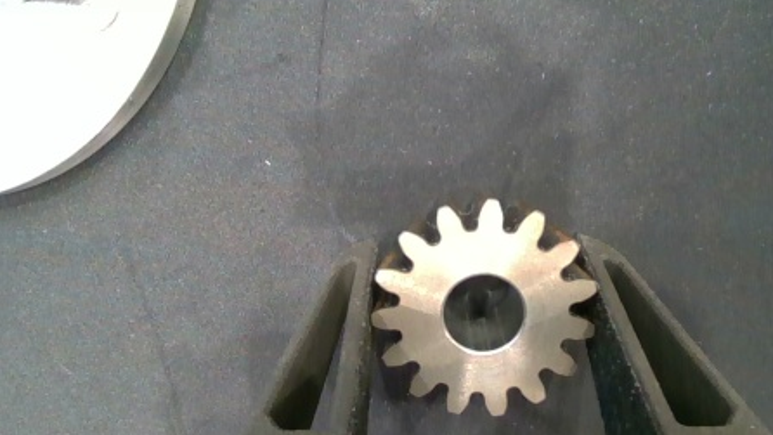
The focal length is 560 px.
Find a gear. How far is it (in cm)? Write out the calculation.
Pixel: (486, 323)
Edges: (478, 392), (493, 200)
Size in the image = √((493 - 478)² + (392 - 200)²) = 193 px
Physical size ≈ 3.7 cm
Depth = focal length · physical size / size in the image = 560 · 3.7 / 193 = 10.7 cm
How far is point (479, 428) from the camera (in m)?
0.134
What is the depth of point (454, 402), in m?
0.110
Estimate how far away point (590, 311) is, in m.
0.106
